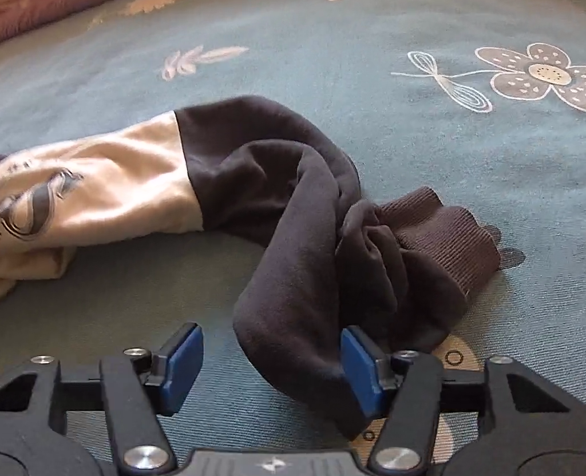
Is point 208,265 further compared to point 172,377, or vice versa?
point 208,265

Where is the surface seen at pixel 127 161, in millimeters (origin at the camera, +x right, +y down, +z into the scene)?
(-128, -60, 312)

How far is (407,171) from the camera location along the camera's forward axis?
0.30 meters

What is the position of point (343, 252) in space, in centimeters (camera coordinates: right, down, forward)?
(1.9, 0.5, 15.8)

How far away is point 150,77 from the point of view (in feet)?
1.62

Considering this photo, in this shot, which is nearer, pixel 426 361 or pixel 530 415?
pixel 530 415

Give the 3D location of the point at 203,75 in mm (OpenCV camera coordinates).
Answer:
(-102, -188, 460)

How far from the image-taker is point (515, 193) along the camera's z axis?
0.883 ft

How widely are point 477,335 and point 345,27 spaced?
41.1 cm

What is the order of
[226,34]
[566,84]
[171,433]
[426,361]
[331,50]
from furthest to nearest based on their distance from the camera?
[226,34] → [331,50] → [566,84] → [171,433] → [426,361]

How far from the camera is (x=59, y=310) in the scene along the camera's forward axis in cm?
27.6

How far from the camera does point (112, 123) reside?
1.433ft

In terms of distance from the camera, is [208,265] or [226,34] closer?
[208,265]

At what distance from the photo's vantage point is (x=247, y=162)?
28.6 centimetres

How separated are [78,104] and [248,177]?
1.173ft

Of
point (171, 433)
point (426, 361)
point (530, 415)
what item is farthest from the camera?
point (171, 433)

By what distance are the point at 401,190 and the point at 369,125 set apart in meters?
0.08

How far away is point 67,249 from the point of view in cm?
29.7

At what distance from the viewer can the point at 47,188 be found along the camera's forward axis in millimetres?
266

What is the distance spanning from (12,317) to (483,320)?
332 mm

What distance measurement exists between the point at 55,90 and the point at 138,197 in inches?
16.35

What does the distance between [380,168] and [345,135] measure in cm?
4.9

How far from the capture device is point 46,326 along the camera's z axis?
269mm
